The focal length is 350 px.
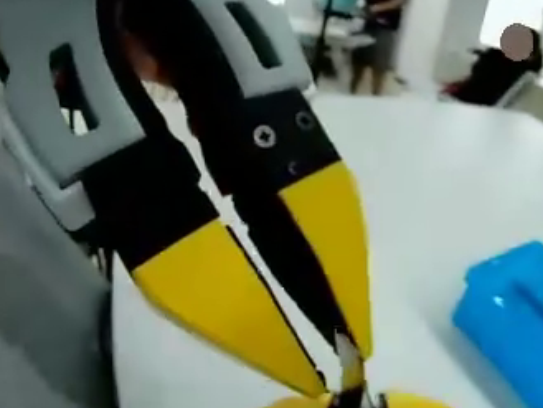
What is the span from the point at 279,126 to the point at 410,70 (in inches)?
166.91

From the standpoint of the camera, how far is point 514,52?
1349 mm

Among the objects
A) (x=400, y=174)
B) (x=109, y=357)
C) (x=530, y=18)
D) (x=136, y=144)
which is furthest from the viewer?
(x=530, y=18)

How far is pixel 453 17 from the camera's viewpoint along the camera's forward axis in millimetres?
3024

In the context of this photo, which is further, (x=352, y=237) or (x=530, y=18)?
(x=530, y=18)

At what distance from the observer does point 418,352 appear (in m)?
0.233

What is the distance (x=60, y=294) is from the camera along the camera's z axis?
0.736 ft

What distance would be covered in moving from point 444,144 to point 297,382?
2.005 feet

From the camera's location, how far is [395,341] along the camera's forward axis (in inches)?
9.56

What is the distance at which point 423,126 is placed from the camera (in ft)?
2.125

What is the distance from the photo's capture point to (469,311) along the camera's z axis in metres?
0.234

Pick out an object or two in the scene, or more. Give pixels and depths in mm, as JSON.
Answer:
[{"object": "tweezers", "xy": [350, 398], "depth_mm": 85}]

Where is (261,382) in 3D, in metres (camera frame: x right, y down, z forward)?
(-0.012, 0.119, 0.215)

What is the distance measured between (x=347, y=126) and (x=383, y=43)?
6.987 ft

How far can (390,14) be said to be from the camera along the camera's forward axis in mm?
2183

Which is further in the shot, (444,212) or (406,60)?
(406,60)

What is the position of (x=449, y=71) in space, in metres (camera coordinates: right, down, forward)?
(1.957, -1.557, 3.429)

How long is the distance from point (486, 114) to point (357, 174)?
2.038 feet
